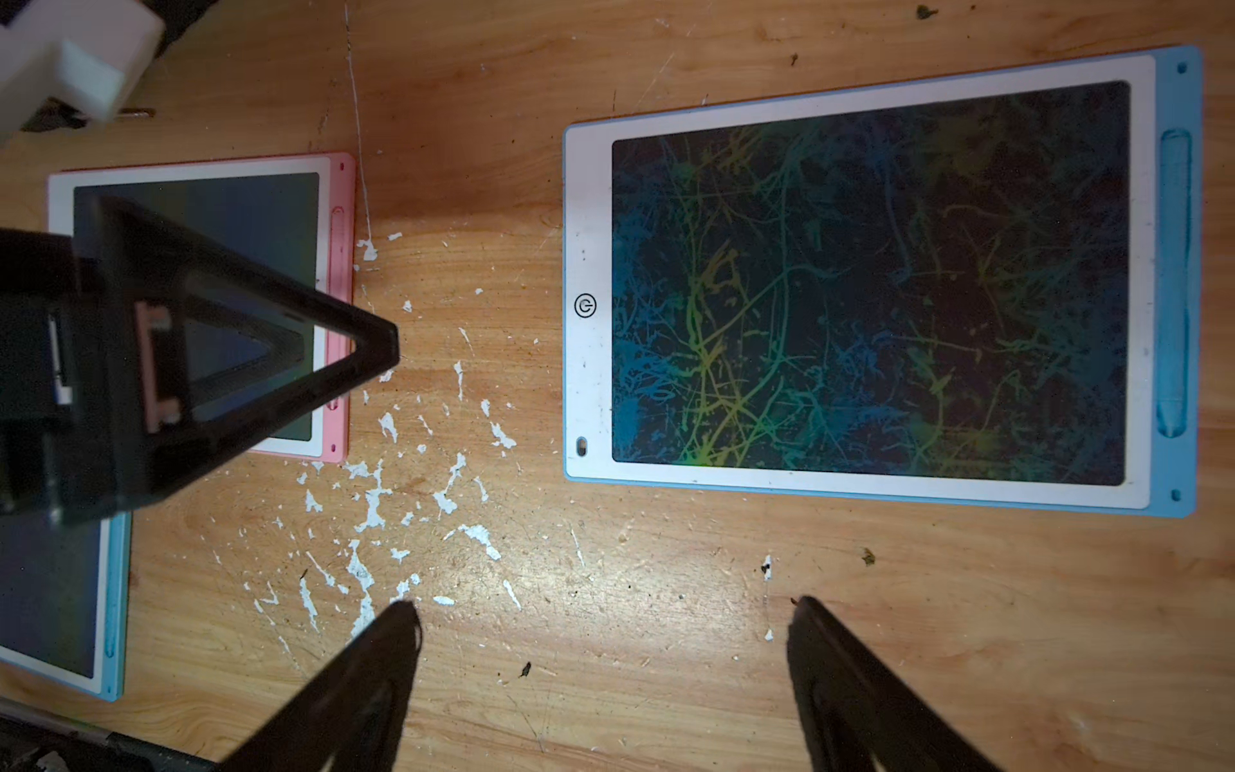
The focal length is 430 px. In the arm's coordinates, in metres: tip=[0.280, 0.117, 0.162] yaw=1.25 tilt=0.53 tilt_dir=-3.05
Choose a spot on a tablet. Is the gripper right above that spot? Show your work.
Tablet: pixel (881, 285)
Where the gripper would land: (670, 484)
Error right in the picture ≈ 0.104 m
Error up in the picture ≈ 0.097 m
Picture right, in the arm's axes = (cos(yaw), sin(yaw)) = (cos(1.25), sin(1.25)) = (0.315, 0.949)
Picture up, in the arm's axes = (-sin(yaw), cos(yaw)) = (-0.949, 0.315)
Move = error right · picture right + error up · picture up = 0.104 · (0.315, 0.949) + 0.097 · (-0.949, 0.315) = (-0.059, 0.129) m
Goal = tip + move = (0.280, 0.117) + (-0.059, 0.129) = (0.221, 0.246) m
Length of the move = √((-0.059)² + 0.129²) = 0.142 m
Lined up (within 0.02 m)? 0.142 ≥ 0.02, so no
